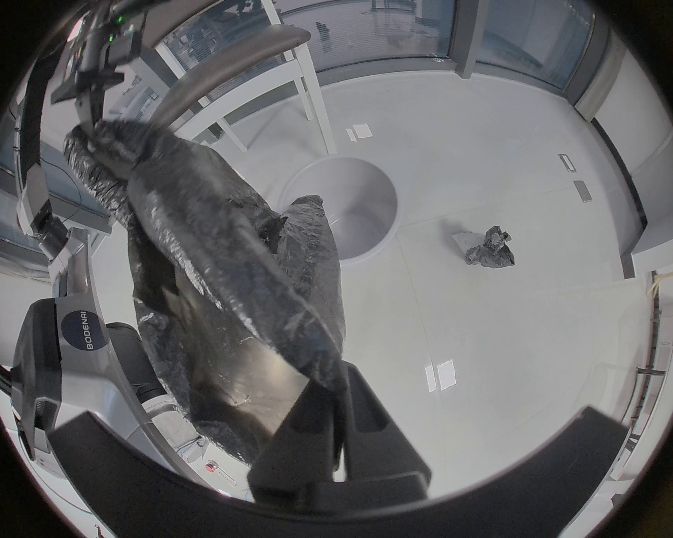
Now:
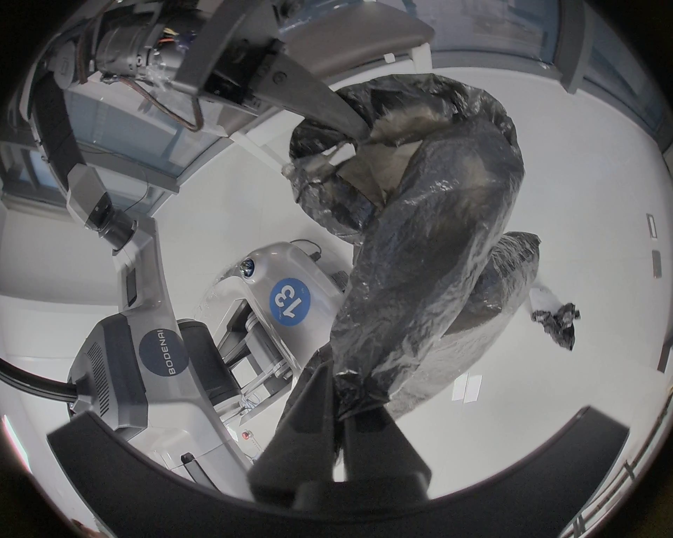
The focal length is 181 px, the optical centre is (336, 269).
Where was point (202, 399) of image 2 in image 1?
[120, 378]
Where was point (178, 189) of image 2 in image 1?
[110, 230]
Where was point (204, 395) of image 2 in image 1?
[121, 374]
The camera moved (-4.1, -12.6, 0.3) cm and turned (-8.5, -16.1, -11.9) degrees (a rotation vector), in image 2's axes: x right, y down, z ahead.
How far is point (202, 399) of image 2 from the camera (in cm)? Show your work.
Match in image 1: (120, 378)
Lens distortion: too large to triangulate
Depth ≈ 18.0 cm
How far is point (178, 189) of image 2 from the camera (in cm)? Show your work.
Match in image 1: (110, 230)
Lens distortion: too large to triangulate
Depth ≈ 135.4 cm
